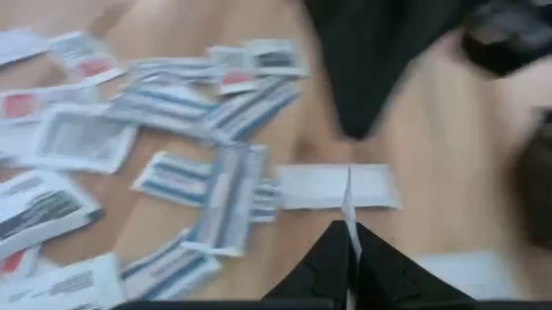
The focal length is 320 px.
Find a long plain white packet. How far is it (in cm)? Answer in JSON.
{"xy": [312, 182], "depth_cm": 22.7}
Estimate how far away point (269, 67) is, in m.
0.286
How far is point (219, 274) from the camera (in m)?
0.180
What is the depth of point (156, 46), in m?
0.275
